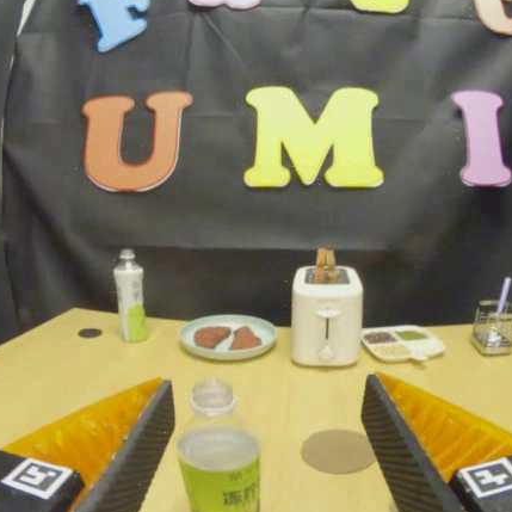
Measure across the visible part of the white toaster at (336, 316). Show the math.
Real span ≈ 12.3 cm
Edges: (291, 316), (361, 316)
Apparent span = 361 - 291 = 70 px
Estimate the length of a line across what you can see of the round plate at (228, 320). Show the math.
Real span ≈ 20.1 cm
Edges: (179, 337), (275, 337)
Apparent span = 275 - 179 = 96 px
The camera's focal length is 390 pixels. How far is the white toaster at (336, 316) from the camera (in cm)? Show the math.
Distance = focal length · real span / apparent span = 390 · 12.3 / 70 = 68.5 cm
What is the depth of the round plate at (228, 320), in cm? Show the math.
Distance = focal length · real span / apparent span = 390 · 20.1 / 96 = 81.7 cm
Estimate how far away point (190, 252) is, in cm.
94.5
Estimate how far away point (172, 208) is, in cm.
95.3
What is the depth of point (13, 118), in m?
0.915
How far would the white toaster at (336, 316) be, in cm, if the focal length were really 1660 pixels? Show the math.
Distance = focal length · real span / apparent span = 1660 · 12.3 / 70 = 291.7 cm
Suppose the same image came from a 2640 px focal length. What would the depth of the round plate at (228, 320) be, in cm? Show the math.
Distance = focal length · real span / apparent span = 2640 · 20.1 / 96 = 552.8 cm
